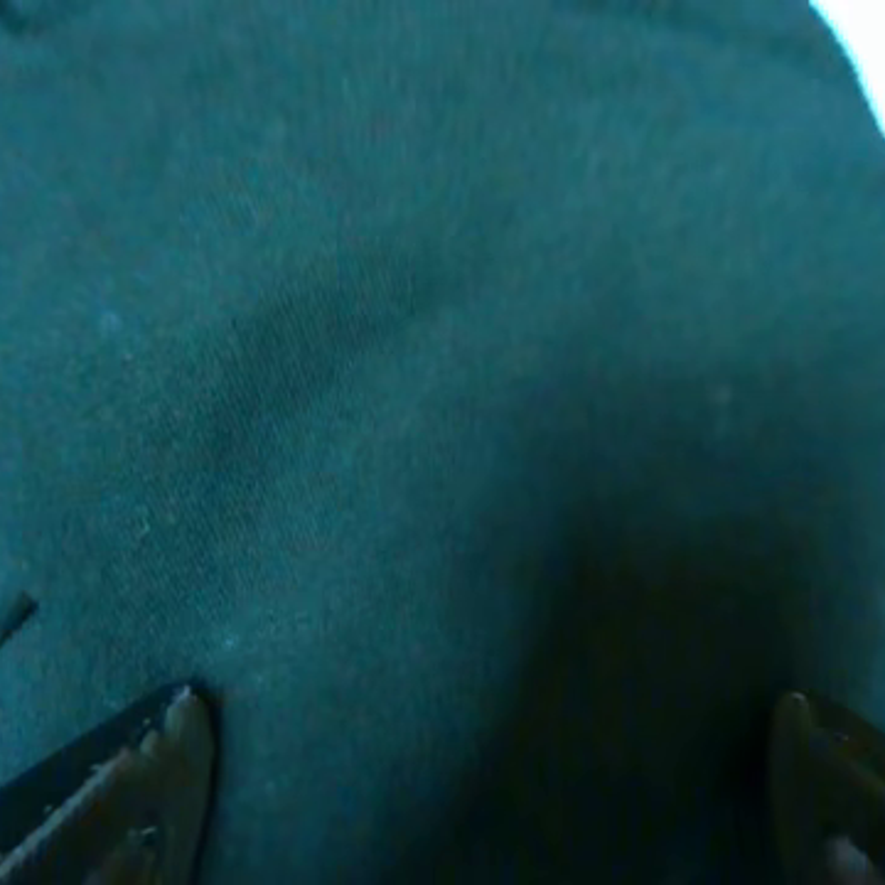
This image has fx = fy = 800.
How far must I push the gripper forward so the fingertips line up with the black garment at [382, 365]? Close to 1.2 in.
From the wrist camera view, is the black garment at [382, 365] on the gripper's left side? yep
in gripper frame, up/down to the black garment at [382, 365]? 1.4 in up in the wrist view.
